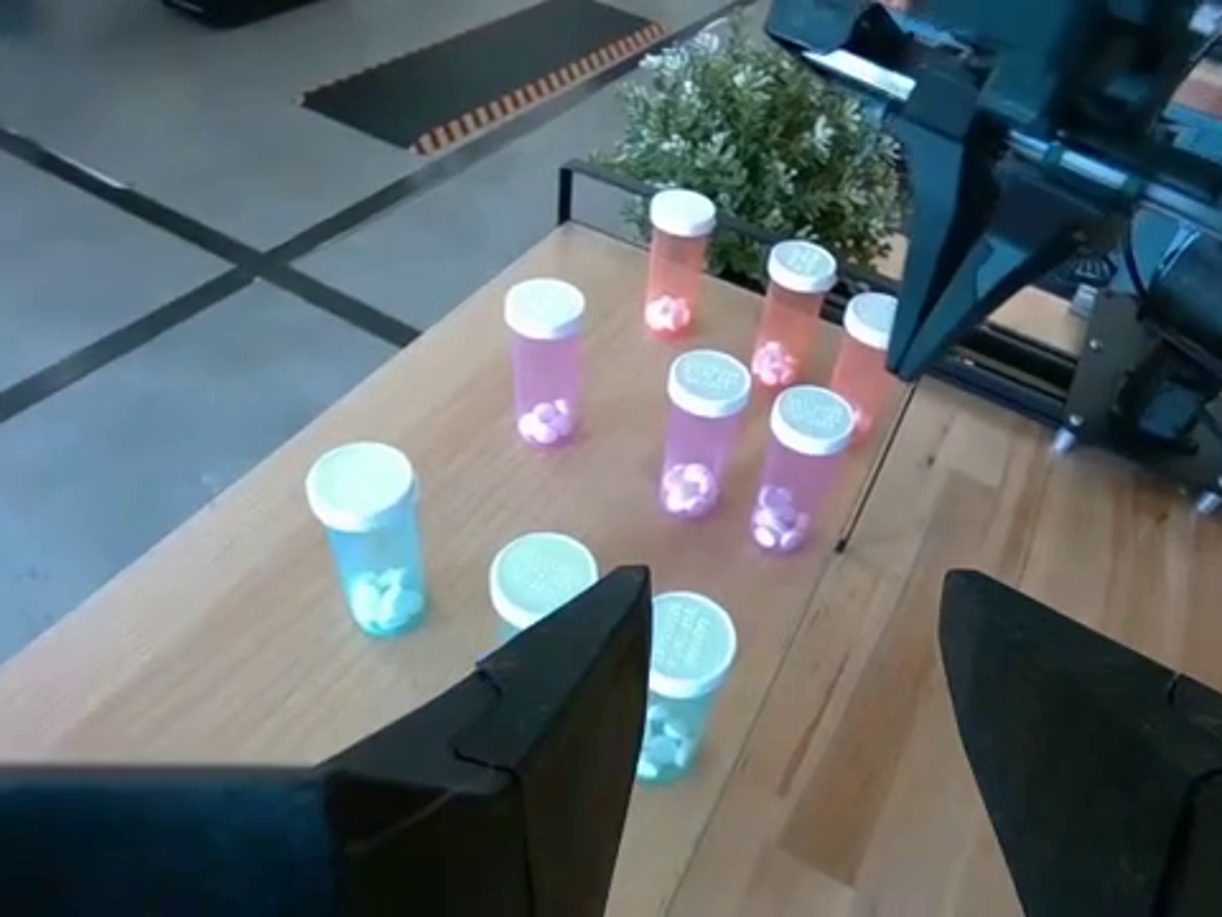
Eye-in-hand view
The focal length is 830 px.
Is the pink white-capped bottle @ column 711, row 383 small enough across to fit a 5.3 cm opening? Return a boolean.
true
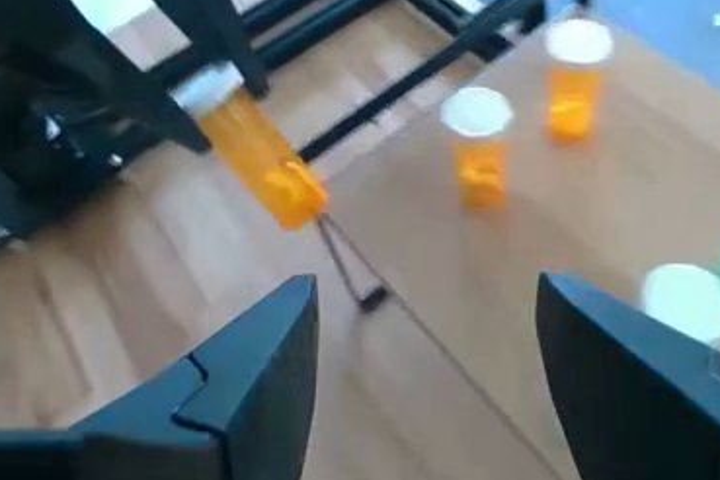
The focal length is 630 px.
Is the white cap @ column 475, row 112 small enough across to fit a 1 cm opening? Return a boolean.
false
